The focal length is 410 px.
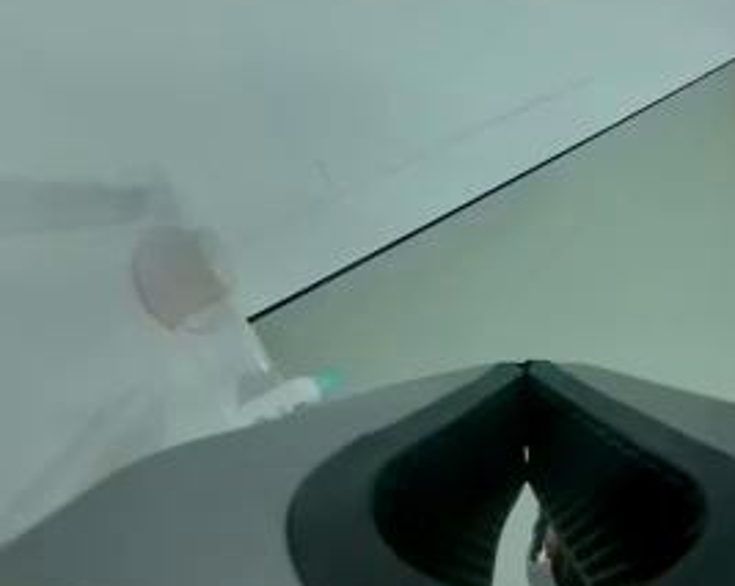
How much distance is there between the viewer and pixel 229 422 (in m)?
0.556

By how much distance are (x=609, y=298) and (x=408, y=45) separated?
2.274ft

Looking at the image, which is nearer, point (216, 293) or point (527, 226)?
point (216, 293)

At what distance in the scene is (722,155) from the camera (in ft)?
2.585

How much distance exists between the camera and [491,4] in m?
0.539

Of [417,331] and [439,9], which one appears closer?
[439,9]

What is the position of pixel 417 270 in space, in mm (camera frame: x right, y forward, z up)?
(91, 799, 40)

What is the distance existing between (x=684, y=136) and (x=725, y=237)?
32.1 cm

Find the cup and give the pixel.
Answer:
[180, 281]

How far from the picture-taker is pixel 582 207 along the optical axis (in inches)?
31.24

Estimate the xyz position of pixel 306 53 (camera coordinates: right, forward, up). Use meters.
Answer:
(-0.105, 0.546, 0.328)

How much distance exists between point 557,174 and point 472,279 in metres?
0.288

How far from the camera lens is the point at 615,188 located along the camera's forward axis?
78.9 centimetres

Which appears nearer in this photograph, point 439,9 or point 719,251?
point 439,9

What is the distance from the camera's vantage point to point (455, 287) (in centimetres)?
80.9

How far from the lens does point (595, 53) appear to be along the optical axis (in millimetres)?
561

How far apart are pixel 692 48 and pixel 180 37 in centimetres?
94.3

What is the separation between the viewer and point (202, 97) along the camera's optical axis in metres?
0.551
